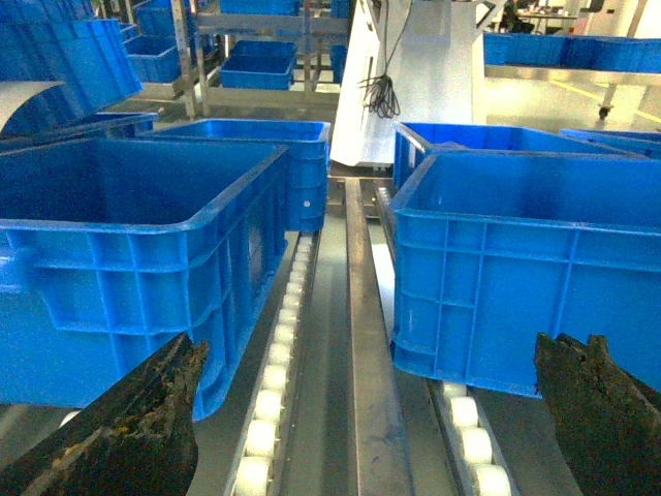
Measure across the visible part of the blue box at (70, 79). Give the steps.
True span ~ 19.2 cm
Endpoints: (68, 24), (72, 122)
Span in the image = sqrt((72 - 68)**2 + (122 - 24)**2) = 98 px
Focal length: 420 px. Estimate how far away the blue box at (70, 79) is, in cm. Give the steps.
Depth = focal length * true span / span in the image = 420 * 19.2 / 98 = 82.3 cm
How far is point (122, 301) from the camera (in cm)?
28.1
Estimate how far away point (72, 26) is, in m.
0.79
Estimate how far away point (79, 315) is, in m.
0.29
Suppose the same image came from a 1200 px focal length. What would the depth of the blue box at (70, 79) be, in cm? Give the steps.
Depth = focal length * true span / span in the image = 1200 * 19.2 / 98 = 235.1 cm
